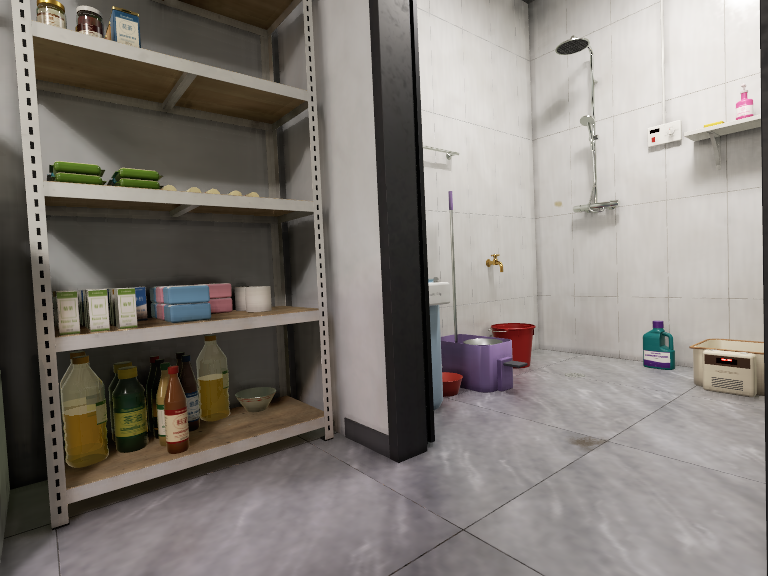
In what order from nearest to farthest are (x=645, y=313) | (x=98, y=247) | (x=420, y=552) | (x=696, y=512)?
1. (x=420, y=552)
2. (x=696, y=512)
3. (x=98, y=247)
4. (x=645, y=313)

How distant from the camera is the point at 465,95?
2.840 meters

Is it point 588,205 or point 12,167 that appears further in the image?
point 588,205

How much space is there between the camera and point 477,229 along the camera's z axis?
2918 millimetres

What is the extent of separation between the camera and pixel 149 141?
167.8cm

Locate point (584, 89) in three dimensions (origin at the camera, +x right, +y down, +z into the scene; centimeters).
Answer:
(139.3, -138.0, 300.0)

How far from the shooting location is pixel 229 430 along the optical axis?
159.9 cm

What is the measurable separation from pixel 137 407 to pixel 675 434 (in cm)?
193.5

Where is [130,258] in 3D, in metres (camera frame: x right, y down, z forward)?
(-0.962, -0.112, 1.638)

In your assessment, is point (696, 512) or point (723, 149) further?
point (723, 149)

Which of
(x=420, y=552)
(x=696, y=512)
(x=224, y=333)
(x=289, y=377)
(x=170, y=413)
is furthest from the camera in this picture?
(x=289, y=377)

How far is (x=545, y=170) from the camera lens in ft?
10.703

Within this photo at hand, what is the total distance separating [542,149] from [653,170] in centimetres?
81.3

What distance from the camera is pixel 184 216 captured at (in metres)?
1.752

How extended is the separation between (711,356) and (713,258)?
702 millimetres

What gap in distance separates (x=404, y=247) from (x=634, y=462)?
1037 millimetres

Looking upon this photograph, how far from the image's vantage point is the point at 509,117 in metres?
3.144

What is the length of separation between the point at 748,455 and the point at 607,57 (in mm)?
2553

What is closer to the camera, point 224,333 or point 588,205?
point 224,333

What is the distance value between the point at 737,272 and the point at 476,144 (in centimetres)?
168.7

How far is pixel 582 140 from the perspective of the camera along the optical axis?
303.2cm

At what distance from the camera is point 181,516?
3.982 ft

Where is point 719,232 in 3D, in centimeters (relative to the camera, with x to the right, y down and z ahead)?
(191.0, -31.6, 245.8)
